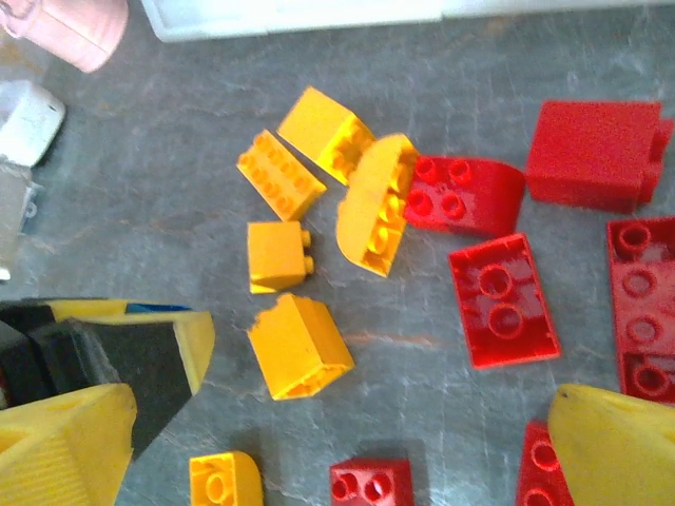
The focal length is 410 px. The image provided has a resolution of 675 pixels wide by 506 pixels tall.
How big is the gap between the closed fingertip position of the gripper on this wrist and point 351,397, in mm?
119

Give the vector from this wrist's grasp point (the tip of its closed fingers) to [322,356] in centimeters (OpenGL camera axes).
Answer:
(-0.9, -1.3, -9.3)

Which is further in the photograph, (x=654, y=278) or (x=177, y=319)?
(x=177, y=319)

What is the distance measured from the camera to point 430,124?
0.720 ft

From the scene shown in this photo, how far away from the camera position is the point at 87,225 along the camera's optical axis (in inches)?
14.64

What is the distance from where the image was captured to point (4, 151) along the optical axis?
411 millimetres

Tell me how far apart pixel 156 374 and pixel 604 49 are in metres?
0.243

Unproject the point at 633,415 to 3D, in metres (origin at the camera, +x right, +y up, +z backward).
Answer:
(0.053, -0.030, -0.074)

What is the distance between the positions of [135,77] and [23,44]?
0.964ft

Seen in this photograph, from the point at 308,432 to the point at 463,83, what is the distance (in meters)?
0.200

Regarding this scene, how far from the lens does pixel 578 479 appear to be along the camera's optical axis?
8.4cm

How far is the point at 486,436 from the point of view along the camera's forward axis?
17.1 cm

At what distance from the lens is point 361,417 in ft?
0.659

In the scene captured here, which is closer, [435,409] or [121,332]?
[121,332]

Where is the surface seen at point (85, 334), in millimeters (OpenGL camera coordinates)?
(-95, -32, -152)

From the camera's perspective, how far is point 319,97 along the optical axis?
22.1 centimetres

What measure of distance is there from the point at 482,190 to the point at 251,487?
0.608 ft

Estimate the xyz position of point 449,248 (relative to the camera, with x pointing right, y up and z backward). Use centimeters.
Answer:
(5.2, 0.1, -19.9)

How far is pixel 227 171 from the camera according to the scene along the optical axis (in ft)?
0.960

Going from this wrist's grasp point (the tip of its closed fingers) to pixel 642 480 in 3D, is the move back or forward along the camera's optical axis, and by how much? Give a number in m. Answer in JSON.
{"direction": "back", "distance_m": 0.027}

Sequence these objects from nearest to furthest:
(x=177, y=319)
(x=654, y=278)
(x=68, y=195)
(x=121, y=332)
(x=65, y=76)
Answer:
1. (x=654, y=278)
2. (x=121, y=332)
3. (x=177, y=319)
4. (x=68, y=195)
5. (x=65, y=76)

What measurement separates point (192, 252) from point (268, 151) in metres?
0.093

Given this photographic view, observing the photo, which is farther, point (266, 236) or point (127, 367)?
point (266, 236)

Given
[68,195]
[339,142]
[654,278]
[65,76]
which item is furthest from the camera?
[65,76]

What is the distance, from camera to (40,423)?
0.072 meters

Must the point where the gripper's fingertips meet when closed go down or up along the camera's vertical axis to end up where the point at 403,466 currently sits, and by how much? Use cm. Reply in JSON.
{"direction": "down", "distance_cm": 5.9}

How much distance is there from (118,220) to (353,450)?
274 mm
